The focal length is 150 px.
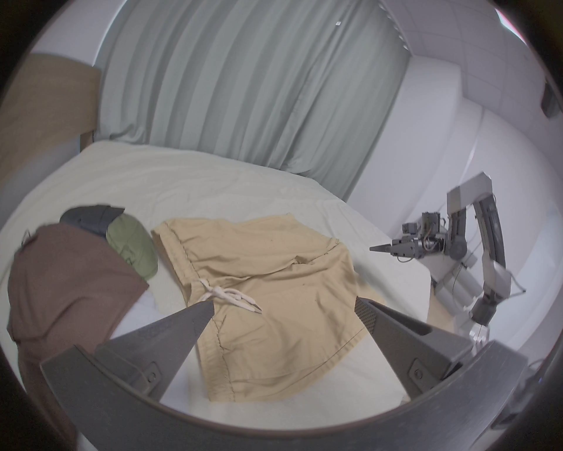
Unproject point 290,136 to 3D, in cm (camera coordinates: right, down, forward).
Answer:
(8.1, -78.1, 120.4)

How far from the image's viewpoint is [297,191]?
961mm

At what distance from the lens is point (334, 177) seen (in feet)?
5.968

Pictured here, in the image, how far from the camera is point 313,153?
143.1 centimetres

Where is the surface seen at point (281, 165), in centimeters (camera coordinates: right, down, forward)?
(0.0, -57.3, 136.9)

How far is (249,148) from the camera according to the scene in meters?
1.177

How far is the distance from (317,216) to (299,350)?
59.1cm

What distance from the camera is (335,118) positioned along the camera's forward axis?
1.279 metres

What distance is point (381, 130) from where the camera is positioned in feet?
5.371

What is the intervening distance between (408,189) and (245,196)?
7.238 feet

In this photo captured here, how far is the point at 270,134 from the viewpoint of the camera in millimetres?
1183

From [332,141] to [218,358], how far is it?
71.96 inches

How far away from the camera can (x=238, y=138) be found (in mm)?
1051

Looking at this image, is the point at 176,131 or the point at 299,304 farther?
the point at 176,131

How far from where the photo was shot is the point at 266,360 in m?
0.165

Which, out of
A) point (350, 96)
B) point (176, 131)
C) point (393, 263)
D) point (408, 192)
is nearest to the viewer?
point (393, 263)

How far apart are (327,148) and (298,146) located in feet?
1.314

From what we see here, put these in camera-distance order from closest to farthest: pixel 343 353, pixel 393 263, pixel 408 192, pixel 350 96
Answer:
1. pixel 343 353
2. pixel 393 263
3. pixel 350 96
4. pixel 408 192

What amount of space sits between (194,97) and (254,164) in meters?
0.677

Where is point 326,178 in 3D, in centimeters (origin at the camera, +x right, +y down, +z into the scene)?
(55.0, -58.7, 177.7)

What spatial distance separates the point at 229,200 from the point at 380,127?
224.6 cm

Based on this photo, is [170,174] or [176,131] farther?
[176,131]

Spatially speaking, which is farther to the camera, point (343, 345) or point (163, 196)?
point (163, 196)
